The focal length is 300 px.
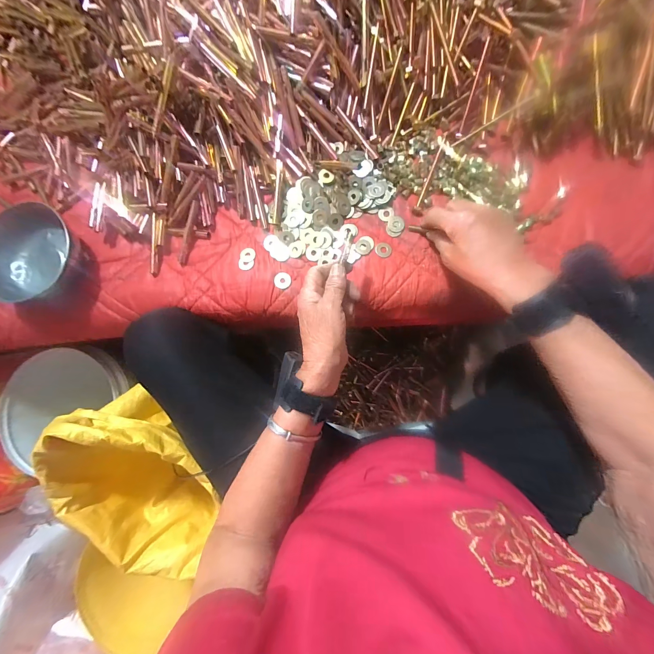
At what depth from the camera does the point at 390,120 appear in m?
0.42

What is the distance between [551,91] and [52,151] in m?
0.71

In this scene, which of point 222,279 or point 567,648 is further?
point 222,279

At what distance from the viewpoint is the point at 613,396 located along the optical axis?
10.06 inches

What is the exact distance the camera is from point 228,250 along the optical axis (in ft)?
1.43

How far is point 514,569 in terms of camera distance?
203 mm

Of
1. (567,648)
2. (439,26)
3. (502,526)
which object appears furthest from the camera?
(439,26)

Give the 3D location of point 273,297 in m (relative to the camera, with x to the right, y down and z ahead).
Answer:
(-0.075, -0.041, 0.420)

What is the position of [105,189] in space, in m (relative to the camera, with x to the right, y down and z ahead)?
(-0.315, -0.195, 0.428)

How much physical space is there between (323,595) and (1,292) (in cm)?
55.8

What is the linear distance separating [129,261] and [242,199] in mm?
193

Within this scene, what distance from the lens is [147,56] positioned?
41.0 cm

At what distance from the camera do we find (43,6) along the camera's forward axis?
1.626 ft

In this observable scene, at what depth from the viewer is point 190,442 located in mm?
408

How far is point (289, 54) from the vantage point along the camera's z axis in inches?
15.77

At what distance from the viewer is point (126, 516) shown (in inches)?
21.82

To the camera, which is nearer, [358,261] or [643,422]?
[643,422]

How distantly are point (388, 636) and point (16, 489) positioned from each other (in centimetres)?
86.5

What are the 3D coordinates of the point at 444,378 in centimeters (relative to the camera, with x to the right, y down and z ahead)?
(31.0, 13.7, 79.4)

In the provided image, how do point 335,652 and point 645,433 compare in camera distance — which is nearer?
point 335,652

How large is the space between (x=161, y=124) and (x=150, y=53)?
109 mm

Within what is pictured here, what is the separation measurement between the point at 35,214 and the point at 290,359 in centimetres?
44.5

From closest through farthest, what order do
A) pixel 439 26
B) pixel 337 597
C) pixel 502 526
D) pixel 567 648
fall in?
1. pixel 567 648
2. pixel 337 597
3. pixel 502 526
4. pixel 439 26
